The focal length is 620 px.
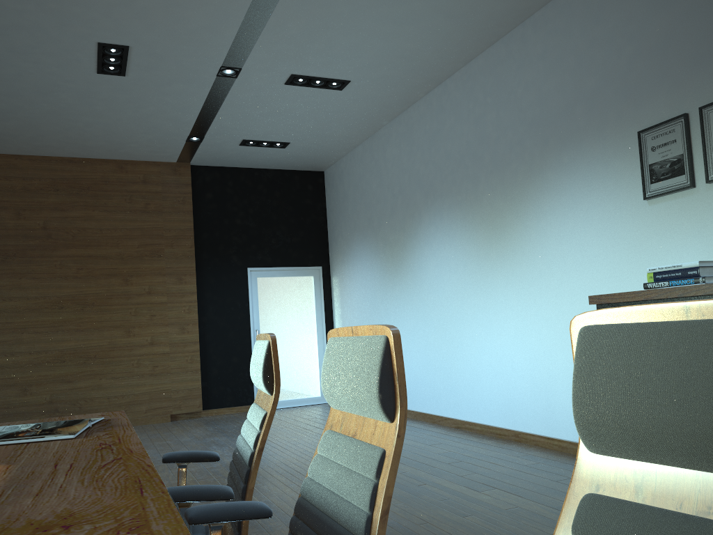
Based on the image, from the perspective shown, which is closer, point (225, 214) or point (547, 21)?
point (547, 21)

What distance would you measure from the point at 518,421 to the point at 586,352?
504cm

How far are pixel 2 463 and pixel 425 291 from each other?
571cm

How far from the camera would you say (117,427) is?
94.0 inches

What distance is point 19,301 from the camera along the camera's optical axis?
26.4 ft

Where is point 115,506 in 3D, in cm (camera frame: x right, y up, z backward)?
(-47, -41, -122)

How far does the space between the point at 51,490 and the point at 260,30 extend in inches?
186

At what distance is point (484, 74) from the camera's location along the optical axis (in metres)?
5.95

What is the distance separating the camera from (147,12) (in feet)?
16.0

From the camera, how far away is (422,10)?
5.11 metres

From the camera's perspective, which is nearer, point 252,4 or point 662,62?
point 662,62

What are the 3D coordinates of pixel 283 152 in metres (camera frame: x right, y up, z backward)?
(-1.04, 2.05, -8.81)

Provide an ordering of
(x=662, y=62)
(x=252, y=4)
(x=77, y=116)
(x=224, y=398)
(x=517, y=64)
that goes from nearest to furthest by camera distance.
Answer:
1. (x=662, y=62)
2. (x=252, y=4)
3. (x=517, y=64)
4. (x=77, y=116)
5. (x=224, y=398)

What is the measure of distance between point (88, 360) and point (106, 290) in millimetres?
969

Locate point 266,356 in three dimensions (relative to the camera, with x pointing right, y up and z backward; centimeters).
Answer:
(-30, -20, -205)

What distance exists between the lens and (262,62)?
19.3 feet

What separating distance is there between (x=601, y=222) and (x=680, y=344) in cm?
421

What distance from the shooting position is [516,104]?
5.53 meters

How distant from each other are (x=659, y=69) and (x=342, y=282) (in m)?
5.91

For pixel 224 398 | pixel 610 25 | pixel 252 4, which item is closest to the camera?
pixel 610 25

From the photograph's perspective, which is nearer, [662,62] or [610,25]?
[662,62]

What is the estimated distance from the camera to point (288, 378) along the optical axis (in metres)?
9.51

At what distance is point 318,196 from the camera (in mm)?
9922
